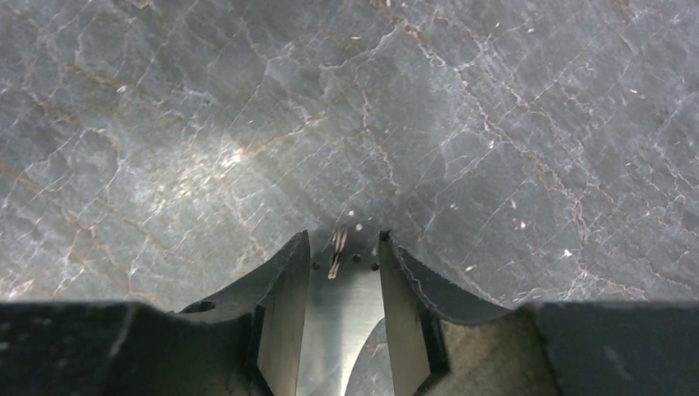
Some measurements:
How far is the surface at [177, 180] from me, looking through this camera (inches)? approx. 6.2 in
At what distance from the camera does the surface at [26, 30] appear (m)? approx. 0.152 m
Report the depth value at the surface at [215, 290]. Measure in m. approx. 0.162 m
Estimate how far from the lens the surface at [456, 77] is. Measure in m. approx. 0.162 m
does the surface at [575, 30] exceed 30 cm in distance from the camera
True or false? false
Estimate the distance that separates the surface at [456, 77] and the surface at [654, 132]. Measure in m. approx. 0.099 m
